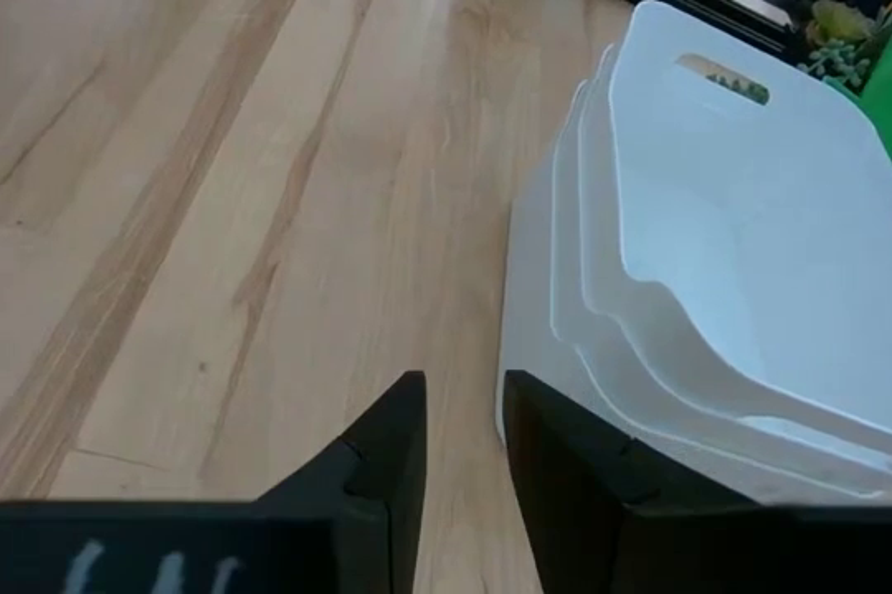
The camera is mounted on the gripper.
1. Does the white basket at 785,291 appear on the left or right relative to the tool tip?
Right.
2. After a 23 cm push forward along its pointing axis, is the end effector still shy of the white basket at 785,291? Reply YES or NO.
NO.
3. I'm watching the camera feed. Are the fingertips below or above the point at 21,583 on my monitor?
Above.
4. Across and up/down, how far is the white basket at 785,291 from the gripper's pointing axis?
Right 17.1 cm / down 3.1 cm.
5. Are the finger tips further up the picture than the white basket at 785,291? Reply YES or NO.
NO.
